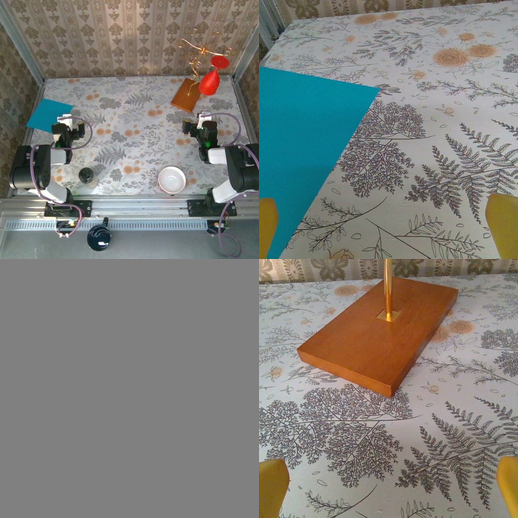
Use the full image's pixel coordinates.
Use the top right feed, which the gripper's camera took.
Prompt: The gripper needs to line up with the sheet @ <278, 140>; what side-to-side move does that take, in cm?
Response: 10.3 centimeters left

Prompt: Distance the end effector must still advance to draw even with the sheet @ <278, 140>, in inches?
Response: 4.6 inches

